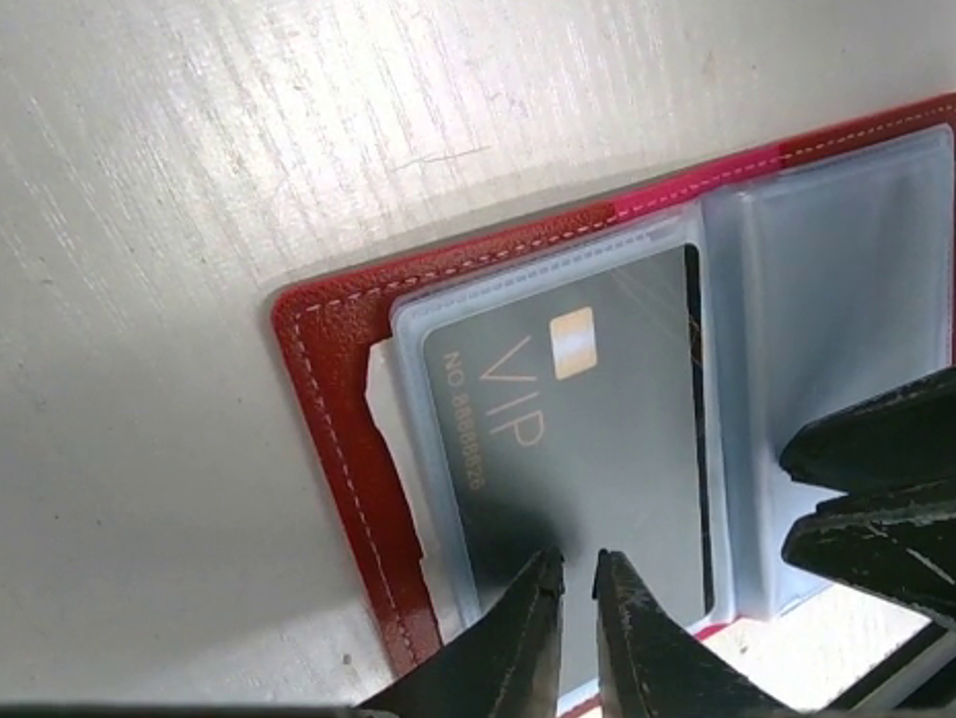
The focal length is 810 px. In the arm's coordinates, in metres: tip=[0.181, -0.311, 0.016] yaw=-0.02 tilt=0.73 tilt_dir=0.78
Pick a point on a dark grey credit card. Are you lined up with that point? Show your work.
Dark grey credit card: at (566, 389)
Going straight down, the gripper lands at: (566, 563)
Error right in the picture ≈ 0.003 m
Error up in the picture ≈ 0.032 m
Picture right, in the arm's axes = (cos(yaw), sin(yaw)) = (cos(-0.02), sin(-0.02)) = (1.000, -0.020)
Picture up, in the arm's axes = (-sin(yaw), cos(yaw)) = (0.020, 1.000)
Move = error right × picture right + error up × picture up = 0.003 × (1.000, -0.020) + 0.032 × (0.020, 1.000) = (0.004, 0.032) m
Target = tip + move = (0.181, -0.311) + (0.004, 0.032) = (0.185, -0.279) m
Distance to move = √(0.004² + 0.032²) = 0.032 m
Lined up (within 0.02 m)? 0.032 ≥ 0.02, so no
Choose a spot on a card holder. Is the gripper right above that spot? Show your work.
Card holder: at (831, 231)
Going straight down, the gripper lands at: (566, 563)
Error right in the picture ≈ 0.064 m
Error up in the picture ≈ 0.056 m
Picture right, in the arm's axes = (cos(yaw), sin(yaw)) = (cos(-0.02), sin(-0.02)) = (1.000, -0.020)
Picture up, in the arm's axes = (-sin(yaw), cos(yaw)) = (0.020, 1.000)
Move = error right × picture right + error up × picture up = 0.064 × (1.000, -0.020) + 0.056 × (0.020, 1.000) = (0.065, 0.055) m
Target = tip + move = (0.181, -0.311) + (0.065, 0.055) = (0.246, -0.256) m
Distance to move = √(0.065² + 0.055²) = 0.085 m
Lined up (within 0.02 m)? 0.085 ≥ 0.02, so no
